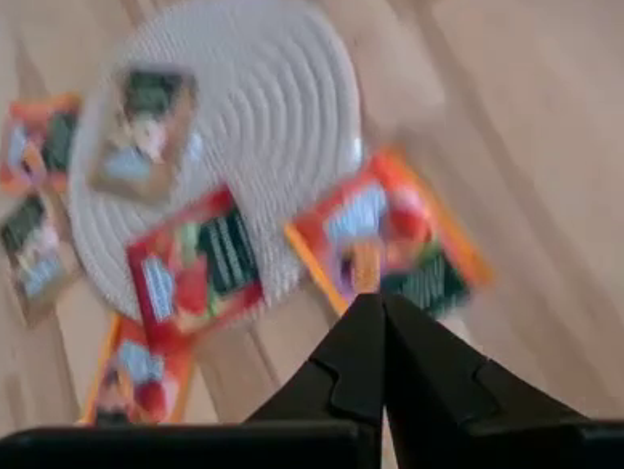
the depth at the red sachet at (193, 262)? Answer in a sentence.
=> The range from the camera to the red sachet at (193, 262) is 27.2 centimetres.
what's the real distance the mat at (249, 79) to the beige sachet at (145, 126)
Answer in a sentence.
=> The estimated distance from the beige sachet at (145, 126) to the mat at (249, 79) is 6.9 centimetres.
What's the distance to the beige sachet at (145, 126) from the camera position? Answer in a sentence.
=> The z-distance from the camera to the beige sachet at (145, 126) is 30.1 centimetres.
